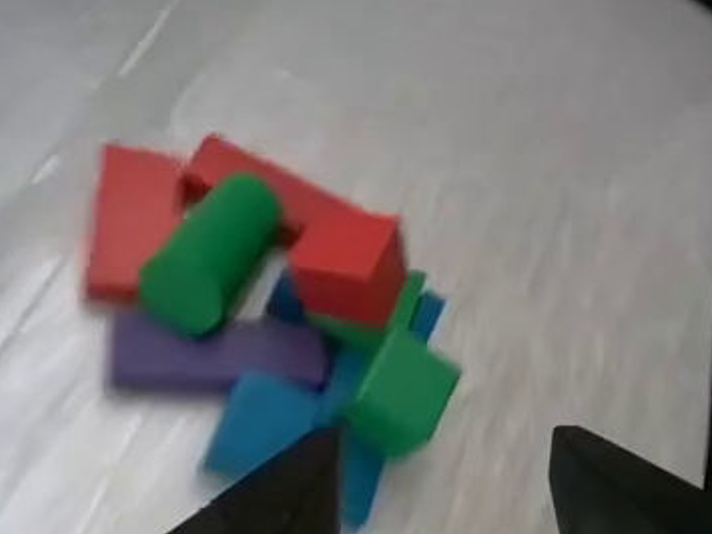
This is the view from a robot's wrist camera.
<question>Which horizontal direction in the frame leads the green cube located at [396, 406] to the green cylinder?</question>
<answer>Left.</answer>
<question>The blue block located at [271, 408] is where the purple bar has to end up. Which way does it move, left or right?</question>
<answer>Right.</answer>
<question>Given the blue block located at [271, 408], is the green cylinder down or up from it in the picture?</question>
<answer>Up.</answer>
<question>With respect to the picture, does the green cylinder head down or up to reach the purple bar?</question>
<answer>Down.</answer>
